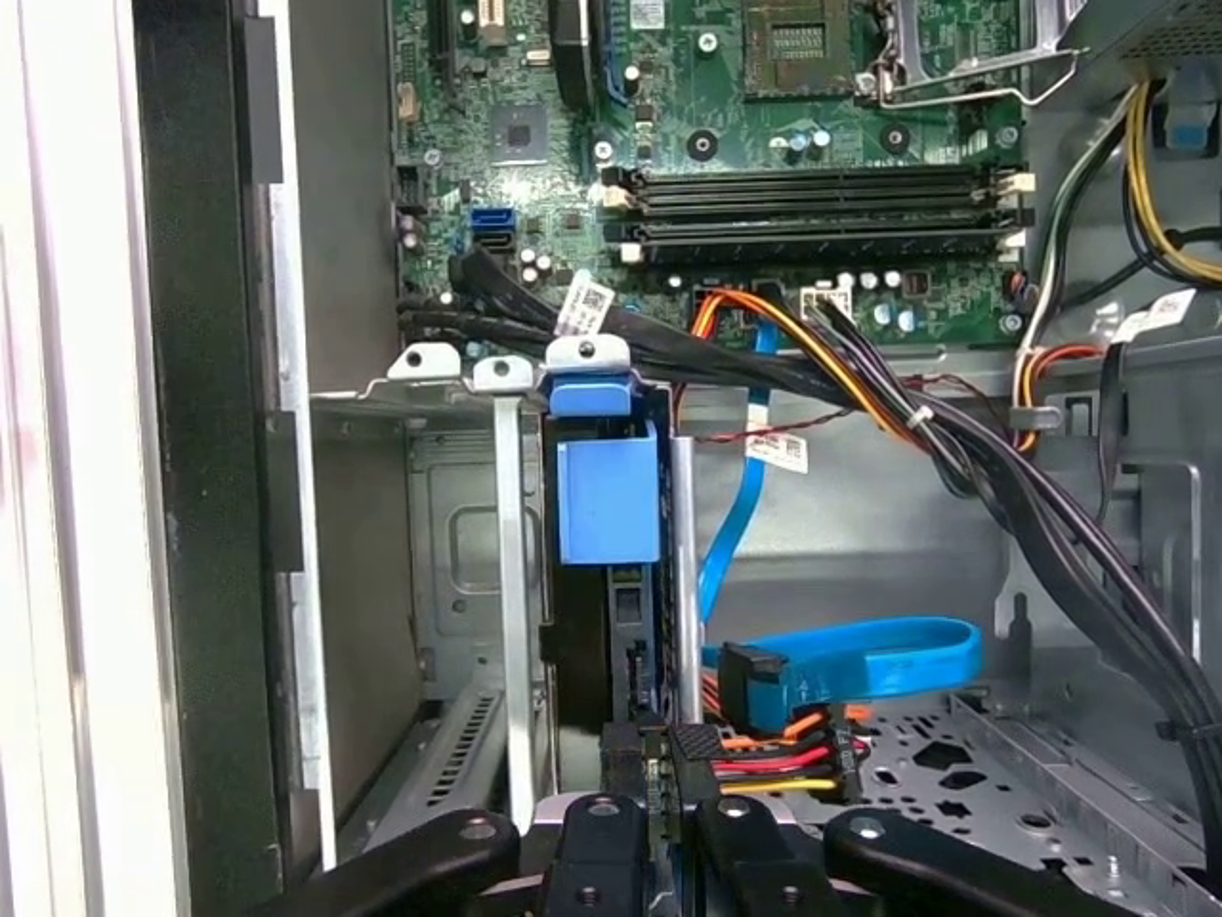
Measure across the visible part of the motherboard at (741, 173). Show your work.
Real span ≈ 23.5 cm
Endpoints: (398, 173), (1020, 173)
Span in pixels = 1020 − 398 = 622 px
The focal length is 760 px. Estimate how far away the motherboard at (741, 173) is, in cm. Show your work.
Distance from the camera = focal length × real span ÷ span in pixels = 760 × 23.5 ÷ 622 = 28.7 cm
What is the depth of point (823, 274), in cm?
28.8
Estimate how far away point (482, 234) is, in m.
0.29
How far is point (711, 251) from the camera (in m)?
0.28
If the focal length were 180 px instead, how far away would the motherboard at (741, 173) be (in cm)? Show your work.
Distance from the camera = focal length × real span ÷ span in pixels = 180 × 23.5 ÷ 622 = 6.8 cm
